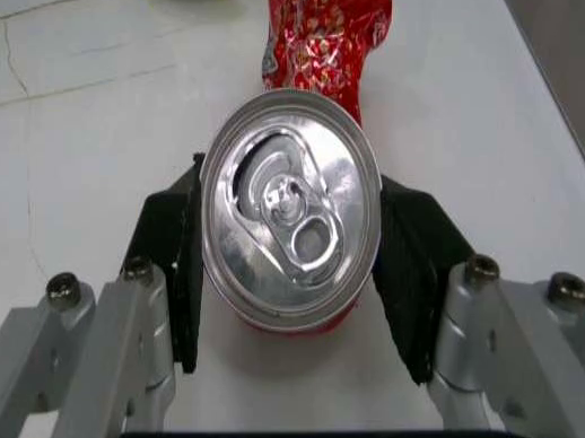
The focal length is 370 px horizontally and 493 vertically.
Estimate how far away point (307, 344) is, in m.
0.115
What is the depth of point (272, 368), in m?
0.112
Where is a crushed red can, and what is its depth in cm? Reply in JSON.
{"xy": [330, 8], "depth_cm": 14.2}
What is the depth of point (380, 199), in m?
0.111
